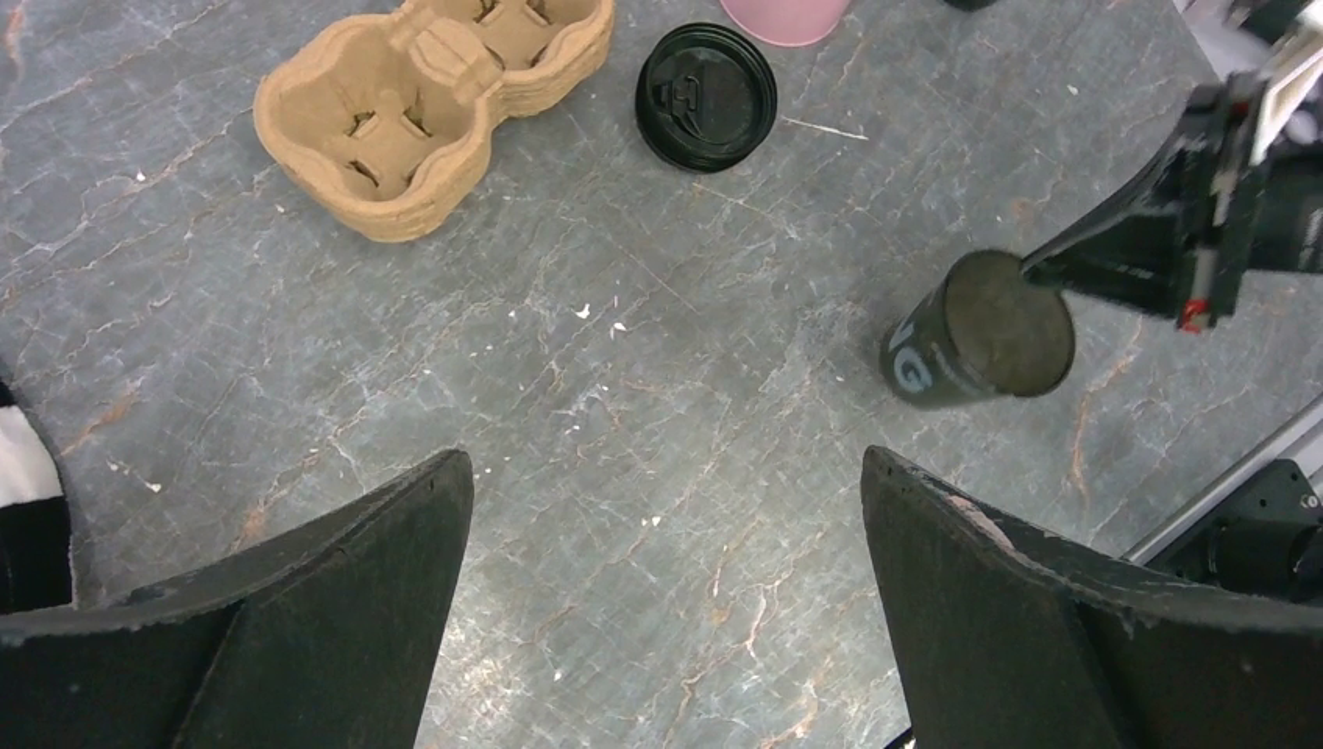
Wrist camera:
> gripper aperture needed for the lidless black cup at column 980, row 347?
approximately 0.097m
> Could you tell me the width of the black lid at column 704, row 97?
approximately 0.091m
> Let me check the distance from the striped cloth at column 35, row 507 to the black lid at column 704, row 97.
approximately 0.448m
